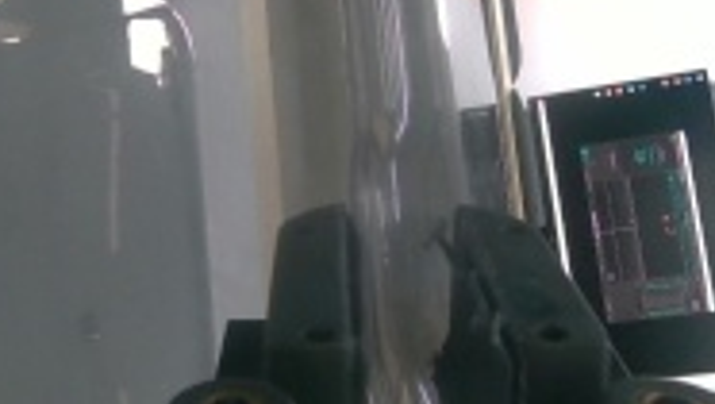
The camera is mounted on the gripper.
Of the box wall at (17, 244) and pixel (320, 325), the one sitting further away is the box wall at (17, 244).
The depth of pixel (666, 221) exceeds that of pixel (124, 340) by 1453 mm.
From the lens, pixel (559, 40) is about 4105 mm away.
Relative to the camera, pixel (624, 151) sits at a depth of 1729 mm.
